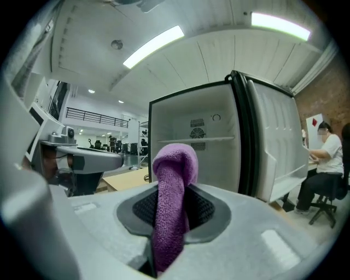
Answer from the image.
Q: the depth at the cloth at column 172, row 202, in metres?
A: about 0.06 m
Q: Give me the range from the camera to the fridge at column 202, row 159. Answer in metres.
A: about 0.48 m
Q: How far from the cloth at column 172, row 202 is the fridge at column 202, row 159, in metres?
A: about 0.45 m
Q: Estimate the camera's range to the point at column 127, row 92. Answer in metres.
A: about 2.35 m
